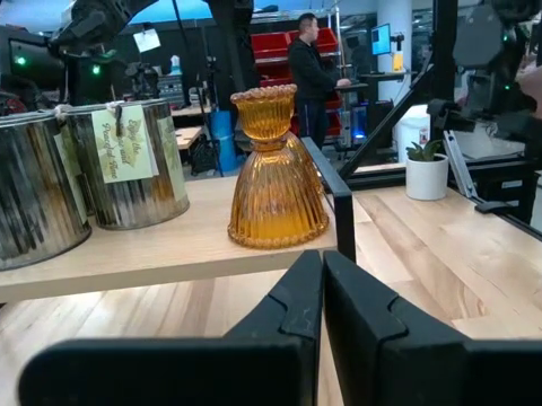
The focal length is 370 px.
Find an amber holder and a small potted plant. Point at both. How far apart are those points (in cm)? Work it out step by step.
Amber holder: pixel (279, 218), depth ~ 22.3 cm
Small potted plant: pixel (427, 164), depth ~ 66.7 cm
Difference across the image ~ 27.3 cm
Depth difference = 66.7 - 22.3 = 44.4 cm
Total distance = sqrt(difference across the image**2 + depth difference**2) = sqrt(27.3**2 + 44.4**2) = 52.1 cm
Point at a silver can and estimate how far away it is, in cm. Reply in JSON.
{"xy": [6, 190], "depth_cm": 21.8}
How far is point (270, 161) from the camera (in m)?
0.22
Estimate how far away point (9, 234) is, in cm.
22.5
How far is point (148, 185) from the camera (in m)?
0.27
